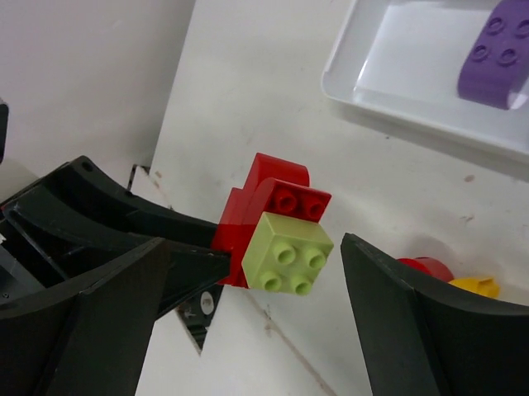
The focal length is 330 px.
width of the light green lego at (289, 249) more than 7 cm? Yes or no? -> no
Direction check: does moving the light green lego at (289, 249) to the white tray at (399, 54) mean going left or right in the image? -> right
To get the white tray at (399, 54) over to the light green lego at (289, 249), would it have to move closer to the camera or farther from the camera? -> closer
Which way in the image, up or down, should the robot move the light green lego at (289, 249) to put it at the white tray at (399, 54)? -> up
